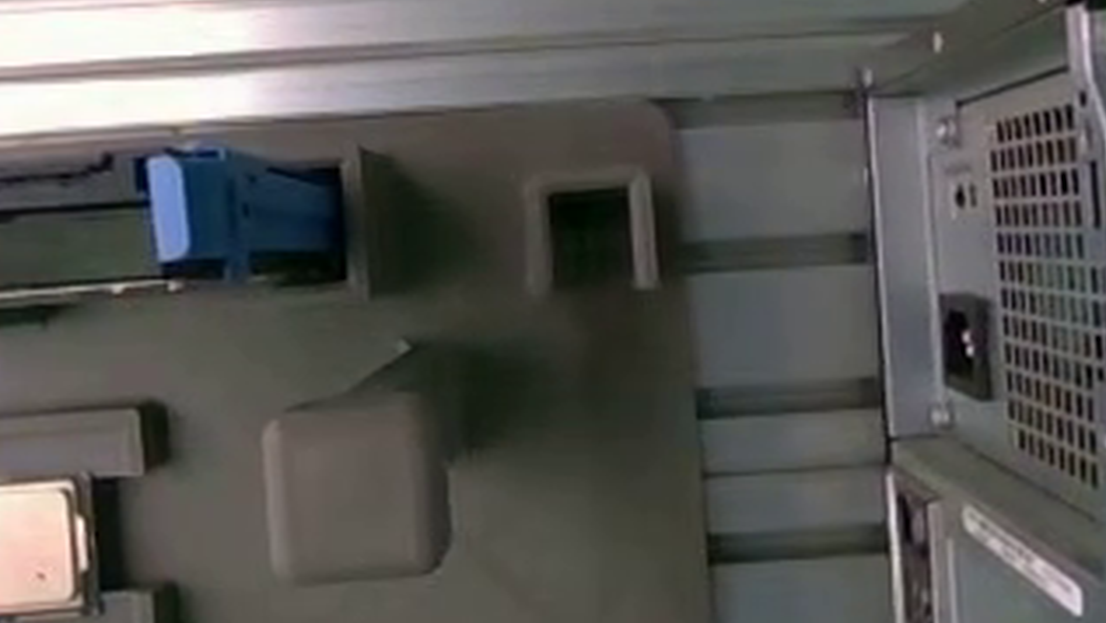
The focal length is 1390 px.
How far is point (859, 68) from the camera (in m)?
0.379
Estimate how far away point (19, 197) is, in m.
0.221
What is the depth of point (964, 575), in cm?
30.4
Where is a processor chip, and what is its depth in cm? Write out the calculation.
Location: (19, 537)
Edge pixels: (22, 484), (22, 614)
Size in the image = 614 - 484 = 130 px
Real size ≈ 3.3 cm
Distance = focal length * real size / size in the image = 1390 * 3.3 / 130 = 35.3 cm
